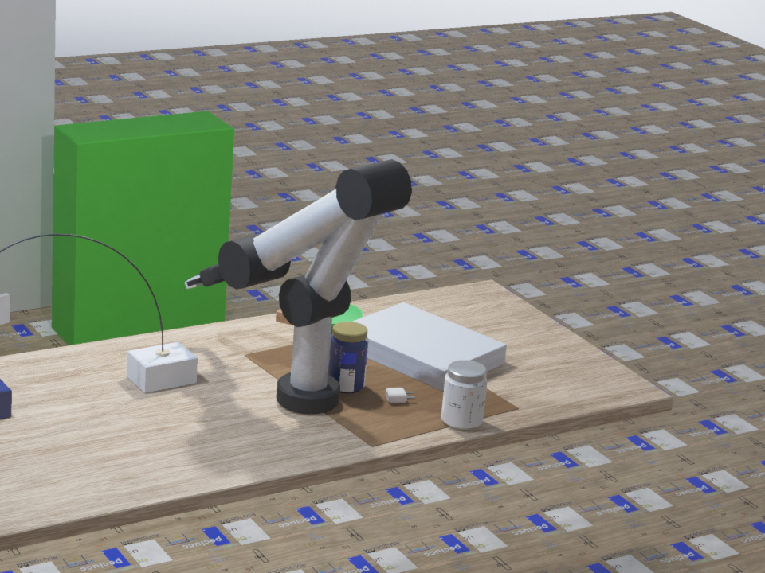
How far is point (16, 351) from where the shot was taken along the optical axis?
16.767ft

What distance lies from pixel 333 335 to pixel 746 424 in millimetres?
2084

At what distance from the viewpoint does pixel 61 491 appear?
9.530 ft

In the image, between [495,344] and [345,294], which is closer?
[345,294]

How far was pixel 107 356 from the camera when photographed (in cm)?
337.3

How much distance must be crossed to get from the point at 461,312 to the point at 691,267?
8.414ft

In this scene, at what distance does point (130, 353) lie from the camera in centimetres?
327.1

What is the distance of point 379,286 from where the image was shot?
575.0 centimetres

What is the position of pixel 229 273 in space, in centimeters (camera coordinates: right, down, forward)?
(-25.8, -2.2, 316.1)

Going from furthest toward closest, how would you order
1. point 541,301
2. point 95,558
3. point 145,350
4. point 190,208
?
point 541,301 → point 190,208 → point 95,558 → point 145,350

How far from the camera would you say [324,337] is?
10.472 ft

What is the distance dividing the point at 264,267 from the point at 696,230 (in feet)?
11.629

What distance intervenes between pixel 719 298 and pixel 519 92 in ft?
7.201

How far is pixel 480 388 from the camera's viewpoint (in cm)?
318.1

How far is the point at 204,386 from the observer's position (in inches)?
129.51

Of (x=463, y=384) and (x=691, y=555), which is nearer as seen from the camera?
(x=463, y=384)

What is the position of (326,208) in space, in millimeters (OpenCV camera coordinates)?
(-91, -126, 3044)
